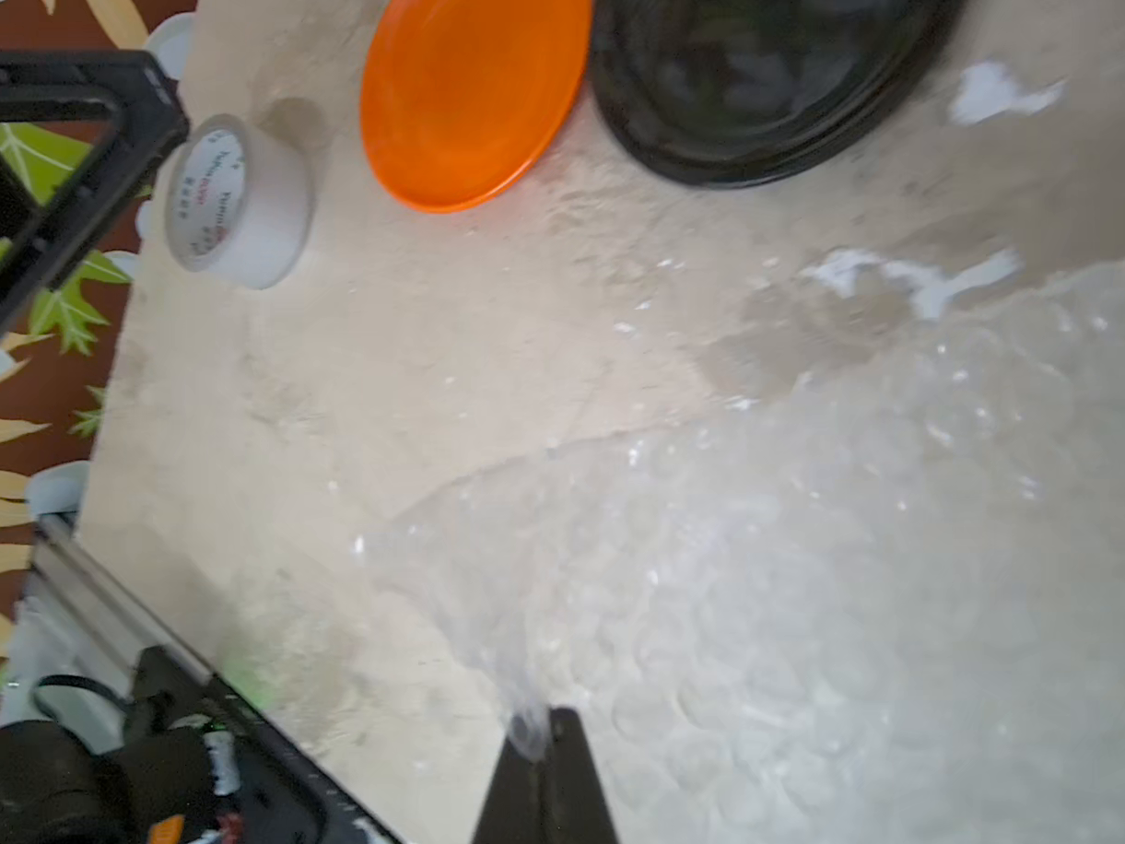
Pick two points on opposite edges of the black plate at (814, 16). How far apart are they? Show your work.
Real span ≈ 14.8 cm
Edge pixels: (594, 16), (956, 16)
Span in pixels = 956 - 594 = 362 px
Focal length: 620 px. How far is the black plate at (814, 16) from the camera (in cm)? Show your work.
Distance from the camera = focal length · real span / span in pixels = 620 · 14.8 / 362 = 25.3 cm
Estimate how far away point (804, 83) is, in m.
0.25
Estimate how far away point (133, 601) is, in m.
0.47
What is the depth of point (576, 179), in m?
0.31
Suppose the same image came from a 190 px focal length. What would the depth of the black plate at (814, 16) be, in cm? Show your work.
Distance from the camera = focal length · real span / span in pixels = 190 · 14.8 / 362 = 7.8 cm
